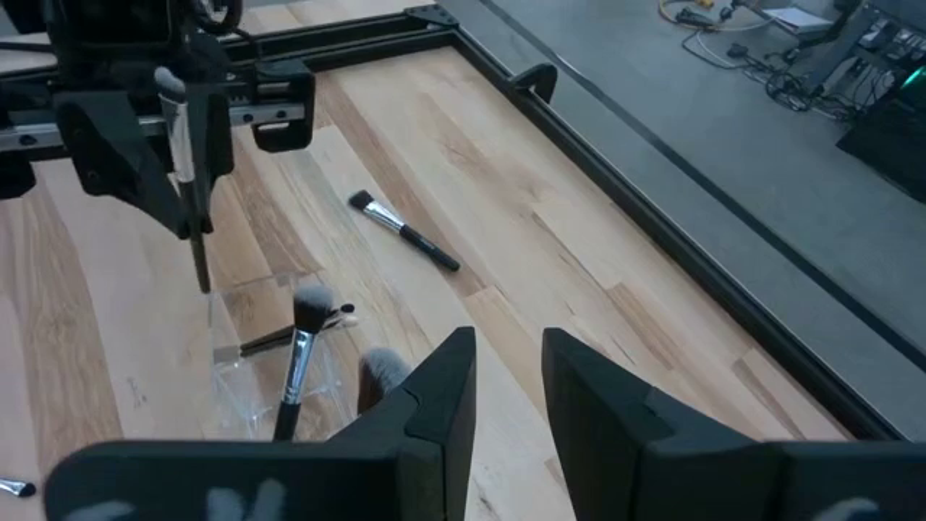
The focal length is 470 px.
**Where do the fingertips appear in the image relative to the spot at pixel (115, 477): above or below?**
Above.

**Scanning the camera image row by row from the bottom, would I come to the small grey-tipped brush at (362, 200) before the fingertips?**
No.

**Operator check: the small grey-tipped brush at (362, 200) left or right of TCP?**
Left.

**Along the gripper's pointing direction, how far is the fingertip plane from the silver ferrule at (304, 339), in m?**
Roughly 0.132 meters.

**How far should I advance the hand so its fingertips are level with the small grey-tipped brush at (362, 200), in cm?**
Roughly 35.0 centimeters.

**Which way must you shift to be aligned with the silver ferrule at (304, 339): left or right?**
Left.

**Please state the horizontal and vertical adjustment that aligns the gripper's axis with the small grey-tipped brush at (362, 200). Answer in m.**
0.110 meters left, then 0.047 meters down.

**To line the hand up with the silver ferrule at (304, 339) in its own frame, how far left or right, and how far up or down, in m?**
0.100 meters left, then 0.075 meters down.

